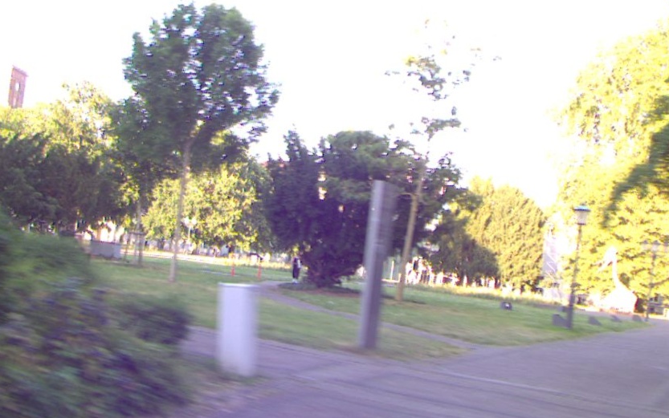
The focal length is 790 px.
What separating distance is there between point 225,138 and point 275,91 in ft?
5.85

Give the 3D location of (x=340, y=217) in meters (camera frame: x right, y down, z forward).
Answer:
(0.15, 0.31, 29.17)

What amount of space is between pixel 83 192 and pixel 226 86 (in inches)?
671

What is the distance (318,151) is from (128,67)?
11062mm

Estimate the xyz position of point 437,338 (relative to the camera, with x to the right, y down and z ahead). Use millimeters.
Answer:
(1977, 2419, 15446)

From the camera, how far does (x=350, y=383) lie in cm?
825

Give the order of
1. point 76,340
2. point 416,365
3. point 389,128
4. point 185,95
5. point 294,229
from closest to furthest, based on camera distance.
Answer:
point 76,340, point 416,365, point 185,95, point 389,128, point 294,229

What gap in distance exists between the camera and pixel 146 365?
6.05 meters

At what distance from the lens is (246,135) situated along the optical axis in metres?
21.9

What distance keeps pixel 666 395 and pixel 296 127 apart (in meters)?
19.8

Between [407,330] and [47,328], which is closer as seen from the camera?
[47,328]

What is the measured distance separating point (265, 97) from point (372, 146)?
560 centimetres

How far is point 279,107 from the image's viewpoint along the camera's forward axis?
2224 centimetres

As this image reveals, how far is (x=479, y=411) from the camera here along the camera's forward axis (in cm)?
753

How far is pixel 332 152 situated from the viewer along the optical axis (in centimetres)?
3025

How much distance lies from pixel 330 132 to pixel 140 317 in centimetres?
2320

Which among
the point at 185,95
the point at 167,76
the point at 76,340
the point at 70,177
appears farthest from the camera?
the point at 70,177

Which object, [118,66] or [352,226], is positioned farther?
[352,226]

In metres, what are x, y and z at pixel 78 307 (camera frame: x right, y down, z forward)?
(-2.12, 0.78, 6.37)

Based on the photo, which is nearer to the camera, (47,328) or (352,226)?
(47,328)

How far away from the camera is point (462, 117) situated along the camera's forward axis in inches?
1018

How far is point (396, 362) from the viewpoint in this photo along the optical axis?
1041 cm

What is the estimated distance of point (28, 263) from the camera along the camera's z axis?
320 inches
